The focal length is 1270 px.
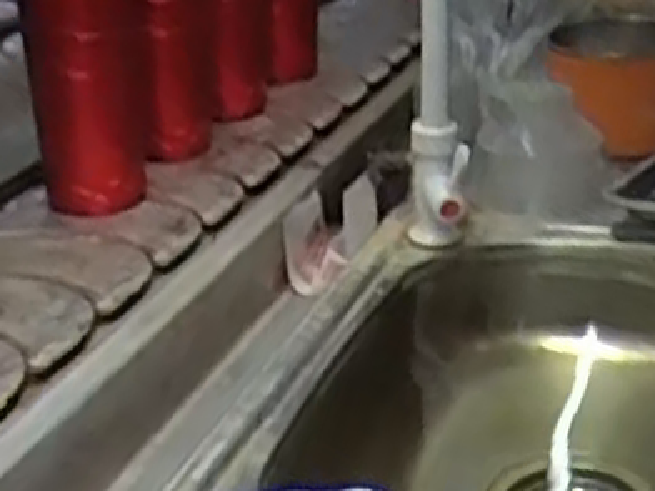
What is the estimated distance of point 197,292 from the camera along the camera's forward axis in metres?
0.820

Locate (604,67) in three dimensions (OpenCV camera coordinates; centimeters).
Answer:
(24.8, -16.0, 112.3)

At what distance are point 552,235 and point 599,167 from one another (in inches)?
3.29

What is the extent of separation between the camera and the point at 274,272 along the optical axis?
3.214 ft

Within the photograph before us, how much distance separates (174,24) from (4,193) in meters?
0.200

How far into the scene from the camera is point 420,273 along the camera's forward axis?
96.6 centimetres

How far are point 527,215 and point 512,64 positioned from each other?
20.1cm

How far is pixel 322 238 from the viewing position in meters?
1.013

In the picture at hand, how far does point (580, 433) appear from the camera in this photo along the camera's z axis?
2.675ft

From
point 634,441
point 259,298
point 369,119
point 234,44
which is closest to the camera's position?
point 634,441

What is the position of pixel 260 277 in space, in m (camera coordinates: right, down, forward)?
(-0.050, 0.024, 0.972)

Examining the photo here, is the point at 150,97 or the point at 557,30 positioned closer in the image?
the point at 150,97

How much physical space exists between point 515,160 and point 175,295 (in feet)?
1.026

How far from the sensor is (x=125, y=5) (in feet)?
3.266

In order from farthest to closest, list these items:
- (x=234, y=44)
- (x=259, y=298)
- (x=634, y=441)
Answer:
(x=234, y=44), (x=259, y=298), (x=634, y=441)

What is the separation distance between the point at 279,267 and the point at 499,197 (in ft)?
0.609

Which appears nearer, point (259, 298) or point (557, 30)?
point (259, 298)

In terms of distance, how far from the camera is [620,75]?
1134 mm

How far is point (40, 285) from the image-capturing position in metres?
0.868

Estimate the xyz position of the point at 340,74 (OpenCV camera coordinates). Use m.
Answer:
(0.014, -0.182, 1.346)

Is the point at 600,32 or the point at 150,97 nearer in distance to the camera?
the point at 150,97

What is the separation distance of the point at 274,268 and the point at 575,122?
26.2cm

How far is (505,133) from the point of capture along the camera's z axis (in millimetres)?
988
